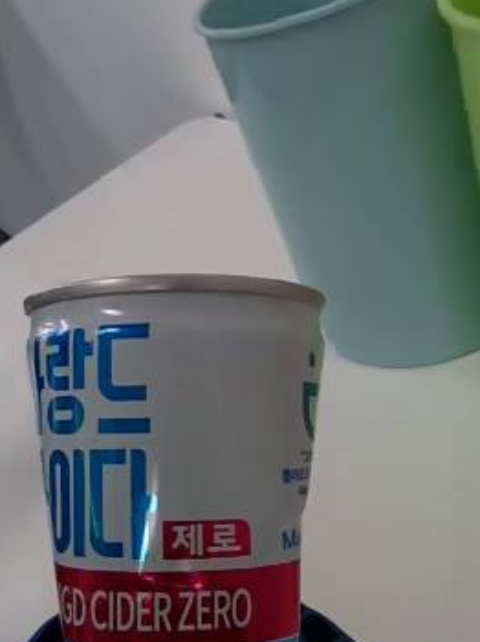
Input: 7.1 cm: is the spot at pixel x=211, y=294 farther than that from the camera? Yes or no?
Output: yes
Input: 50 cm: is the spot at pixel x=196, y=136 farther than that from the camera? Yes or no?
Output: yes
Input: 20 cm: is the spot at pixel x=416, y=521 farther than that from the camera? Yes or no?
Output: yes
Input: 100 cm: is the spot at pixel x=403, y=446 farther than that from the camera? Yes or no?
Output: no
